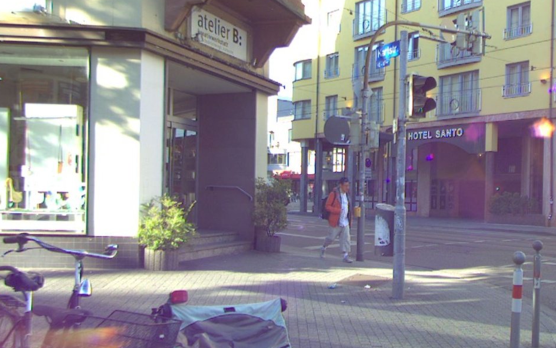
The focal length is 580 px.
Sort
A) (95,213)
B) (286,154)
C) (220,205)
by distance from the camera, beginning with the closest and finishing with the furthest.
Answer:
(95,213) → (220,205) → (286,154)

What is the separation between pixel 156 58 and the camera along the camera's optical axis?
9407 mm

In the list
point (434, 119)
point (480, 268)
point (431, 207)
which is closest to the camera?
point (480, 268)

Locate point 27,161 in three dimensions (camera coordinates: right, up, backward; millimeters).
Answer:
(-3926, 186, -9721)

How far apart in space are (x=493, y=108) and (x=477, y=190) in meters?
17.9

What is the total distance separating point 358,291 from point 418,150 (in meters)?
29.4

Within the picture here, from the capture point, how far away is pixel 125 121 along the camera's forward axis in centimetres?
904

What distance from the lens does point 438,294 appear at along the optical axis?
8.04m

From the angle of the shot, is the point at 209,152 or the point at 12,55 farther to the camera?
the point at 209,152

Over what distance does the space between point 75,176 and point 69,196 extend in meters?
0.31

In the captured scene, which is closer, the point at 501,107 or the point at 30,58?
the point at 30,58

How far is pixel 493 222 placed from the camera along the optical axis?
1071 inches

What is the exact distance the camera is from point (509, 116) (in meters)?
27.5

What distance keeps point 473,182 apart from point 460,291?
126 ft

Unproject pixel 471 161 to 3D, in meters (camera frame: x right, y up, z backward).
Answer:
(12.78, 0.79, -37.40)

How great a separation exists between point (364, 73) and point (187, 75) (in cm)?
377

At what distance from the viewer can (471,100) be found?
29.4 meters

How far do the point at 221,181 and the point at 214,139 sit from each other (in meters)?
0.84

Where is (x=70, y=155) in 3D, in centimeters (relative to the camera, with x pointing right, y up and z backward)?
(-320, 26, -950)

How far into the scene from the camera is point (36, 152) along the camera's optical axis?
9.76 m

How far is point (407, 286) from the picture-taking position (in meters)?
8.59

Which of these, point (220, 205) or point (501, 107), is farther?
point (501, 107)

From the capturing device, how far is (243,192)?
12.2 meters
